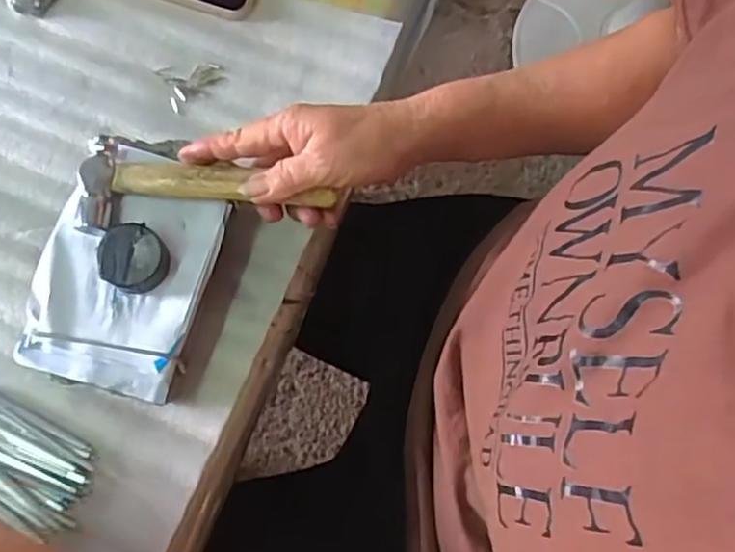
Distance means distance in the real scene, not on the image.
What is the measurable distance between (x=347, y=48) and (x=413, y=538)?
1.193ft

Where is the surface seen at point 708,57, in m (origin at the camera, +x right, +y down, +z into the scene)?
(0.148, -0.095, 0.291)

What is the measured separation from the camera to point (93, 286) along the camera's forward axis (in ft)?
1.359

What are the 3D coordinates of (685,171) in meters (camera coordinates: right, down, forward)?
(0.125, -0.041, 0.263)

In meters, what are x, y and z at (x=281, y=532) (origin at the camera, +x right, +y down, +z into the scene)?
(-0.073, 0.218, 0.580)

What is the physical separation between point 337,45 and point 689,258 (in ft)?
1.109

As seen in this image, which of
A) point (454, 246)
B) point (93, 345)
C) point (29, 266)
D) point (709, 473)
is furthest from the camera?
point (454, 246)

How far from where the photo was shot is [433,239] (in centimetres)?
58.1

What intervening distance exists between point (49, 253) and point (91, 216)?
0.113ft

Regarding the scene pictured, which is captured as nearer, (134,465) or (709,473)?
(709,473)

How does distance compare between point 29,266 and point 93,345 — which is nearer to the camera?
point 93,345

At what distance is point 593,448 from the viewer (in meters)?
0.254

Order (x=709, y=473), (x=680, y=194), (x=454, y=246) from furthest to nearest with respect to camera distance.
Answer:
(x=454, y=246) → (x=680, y=194) → (x=709, y=473)

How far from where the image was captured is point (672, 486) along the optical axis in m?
0.212

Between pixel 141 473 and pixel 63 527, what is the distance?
5.5 centimetres

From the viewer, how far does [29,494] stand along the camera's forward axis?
41.9cm

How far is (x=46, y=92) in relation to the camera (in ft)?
1.612

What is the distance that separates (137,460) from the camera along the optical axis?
0.430 meters

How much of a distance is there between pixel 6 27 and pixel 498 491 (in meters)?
0.476

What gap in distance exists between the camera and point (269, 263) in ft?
1.524

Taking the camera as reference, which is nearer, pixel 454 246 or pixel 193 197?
pixel 193 197

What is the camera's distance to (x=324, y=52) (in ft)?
1.649

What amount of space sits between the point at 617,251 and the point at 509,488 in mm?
114
